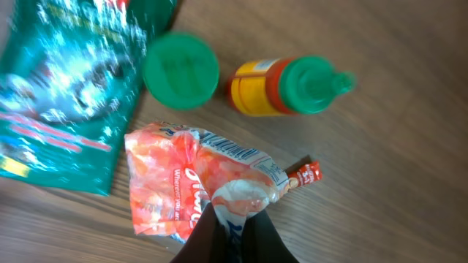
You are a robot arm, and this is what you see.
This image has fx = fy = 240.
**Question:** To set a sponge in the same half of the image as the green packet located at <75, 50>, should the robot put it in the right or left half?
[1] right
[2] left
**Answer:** [2]

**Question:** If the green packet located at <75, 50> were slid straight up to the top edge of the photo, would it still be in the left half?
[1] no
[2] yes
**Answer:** [2]

